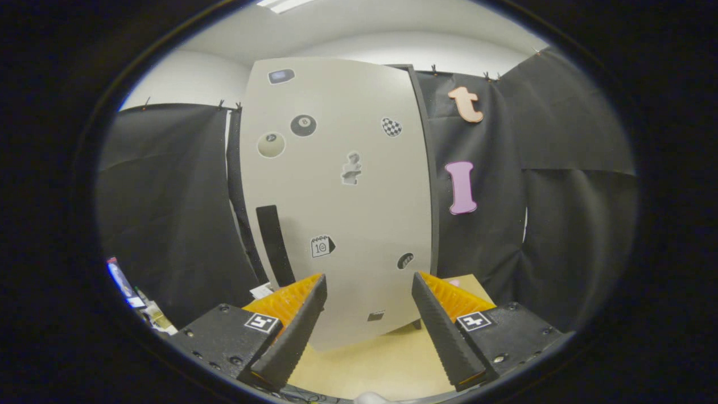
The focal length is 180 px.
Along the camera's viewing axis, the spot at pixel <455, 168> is 823 mm out.
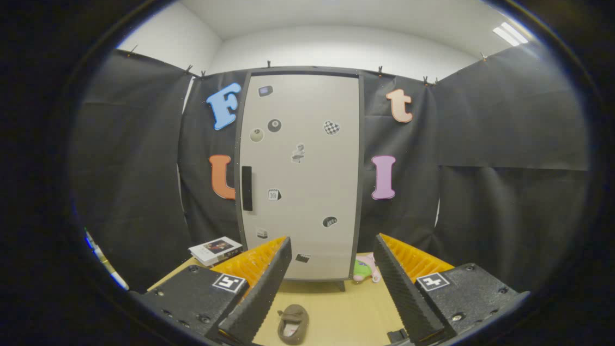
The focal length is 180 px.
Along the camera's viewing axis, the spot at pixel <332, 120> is 507 mm out.
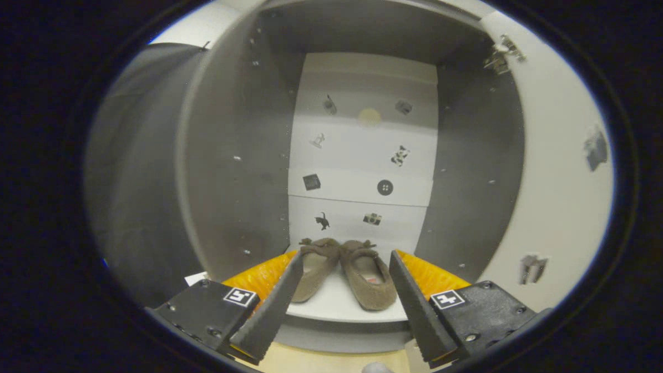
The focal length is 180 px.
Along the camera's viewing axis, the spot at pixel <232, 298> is 62 mm out.
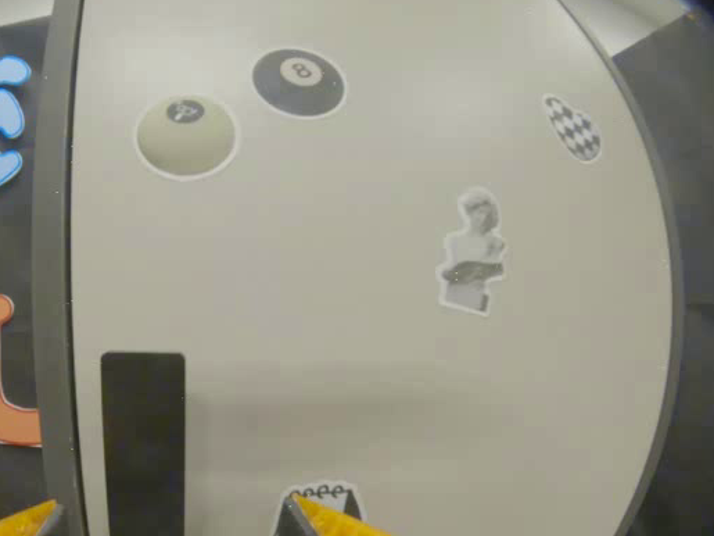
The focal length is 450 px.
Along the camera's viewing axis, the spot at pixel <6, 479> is 553 mm out.
